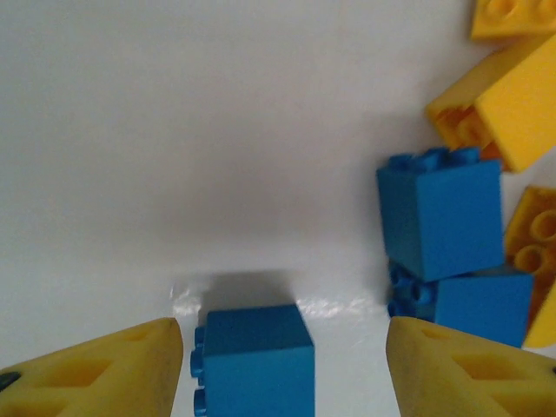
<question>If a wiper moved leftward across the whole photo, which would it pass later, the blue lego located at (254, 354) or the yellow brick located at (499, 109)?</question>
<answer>the blue lego</answer>
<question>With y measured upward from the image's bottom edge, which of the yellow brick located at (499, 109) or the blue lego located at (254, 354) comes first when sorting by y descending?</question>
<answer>the yellow brick</answer>
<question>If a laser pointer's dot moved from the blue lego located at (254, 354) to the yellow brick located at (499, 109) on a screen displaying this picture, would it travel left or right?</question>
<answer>right</answer>
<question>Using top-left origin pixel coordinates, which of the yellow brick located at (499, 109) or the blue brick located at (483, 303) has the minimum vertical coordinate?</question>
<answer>the yellow brick</answer>
